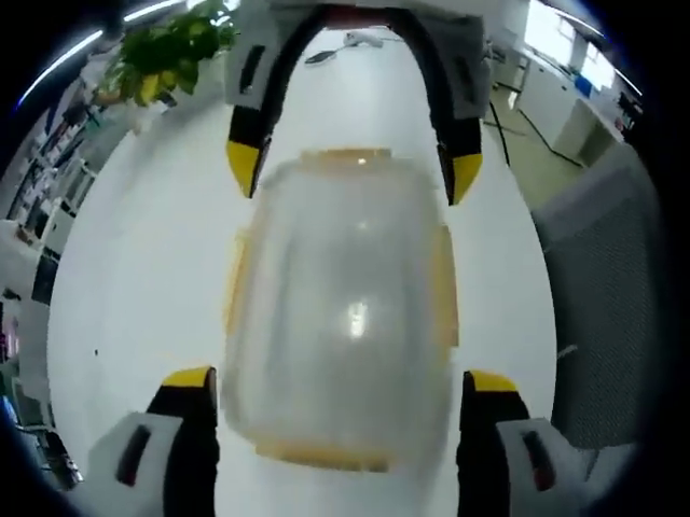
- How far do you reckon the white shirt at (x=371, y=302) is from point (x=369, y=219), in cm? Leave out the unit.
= not in the image
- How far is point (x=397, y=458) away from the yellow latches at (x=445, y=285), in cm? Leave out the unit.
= 14.6
